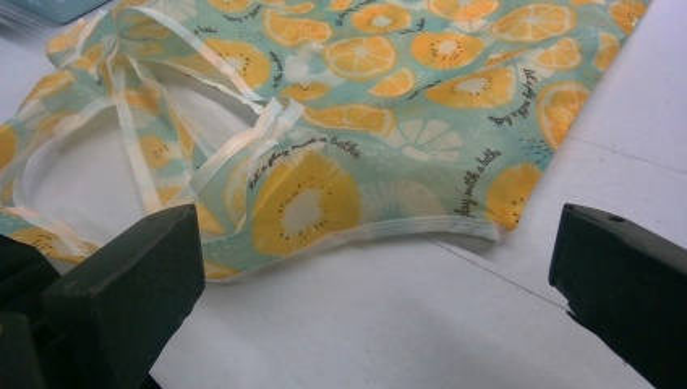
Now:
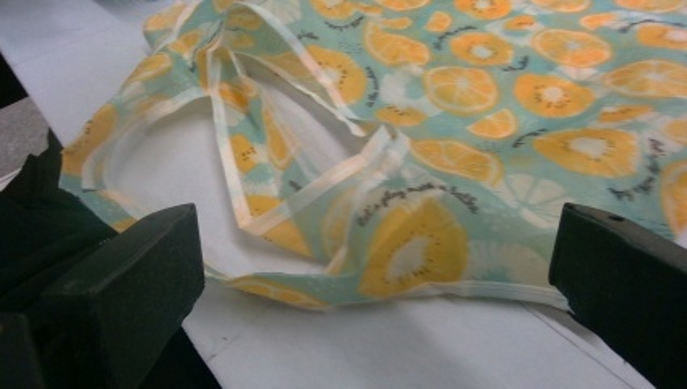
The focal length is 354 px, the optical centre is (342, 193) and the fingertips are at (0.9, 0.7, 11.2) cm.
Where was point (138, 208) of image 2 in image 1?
[46, 219]
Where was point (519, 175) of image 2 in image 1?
[410, 122]
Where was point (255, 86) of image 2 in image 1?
[157, 86]
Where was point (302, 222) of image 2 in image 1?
[207, 201]
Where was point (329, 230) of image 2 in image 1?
[232, 202]
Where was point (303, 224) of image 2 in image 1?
[209, 202]
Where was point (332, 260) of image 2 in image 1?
[236, 229]
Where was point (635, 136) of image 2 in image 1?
[512, 70]
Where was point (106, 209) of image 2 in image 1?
[5, 223]
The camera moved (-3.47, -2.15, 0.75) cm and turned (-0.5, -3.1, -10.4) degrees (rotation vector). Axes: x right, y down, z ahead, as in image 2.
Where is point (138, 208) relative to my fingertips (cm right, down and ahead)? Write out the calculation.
Match in image 1: (46, 219)
Lens distortion: small
Without the rotation = (46, 219) rotated by (0.5, 3.1, 10.4) degrees = (78, 165)
Disparity in x = 78 - 138 = -60 px
Pixels from centre = 78 - 342 = -264 px
Depth = (focal length * move right - pixels from centre * move ahead) / disparity = (354 * (-3.47) - (-264) * 0.75) / (-60) = (-1228.38 - (-198)) / (-60) = -1030.38 / (-60) = 17.2 cm
Right of the camera = (x - centre x) * depth / focal length = (138 - 342) * 17.2 / 354 = -9.9 cm
Down from the camera = (y - centre y) * depth / focal length = (208 - 193) * 17.2 / 354 = 0.7 cm
From the fingertips = (right, down, depth) - fingertips = (-9.9, 0.7, 17.2) - (0.9, 0.7, 11.2) = (-10.8, 0.0, 6.0) cm
Would the fingertips close on that exact spot? no
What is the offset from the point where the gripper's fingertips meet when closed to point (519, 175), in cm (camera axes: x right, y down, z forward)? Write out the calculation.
Match in image 1: (410, 122)
Lens distortion: small
Without the rotation = (410, 122) rotated by (0.5, 3.1, 10.4) degrees = (442, 133)
Disparity in x = 442 - 519 = -77 px
Pixels from centre = 442 - 342 = 100 px
Depth = (focal length * move right - pixels from centre * move ahead) / disparity = (354 * (-3.47) - 100 * 0.75) / (-77) = (-1228.38 - 75) / (-77) = -1303.38 / (-77) = 16.9 cm
Right of the camera = (x - centre x) * depth / focal length = (519 - 342) * 16.9 / 354 = 8.4 cm
Down from the camera = (y - centre y) * depth / focal length = (175 - 193) * 16.9 / 354 = -0.9 cm
From the fingertips = (right, down, depth) - fingertips = (8.4, -0.9, 16.9) - (0.9, 0.7, 11.2) = (7.5, -1.6, 5.7) cm
Would the fingertips close on that exact spot? no
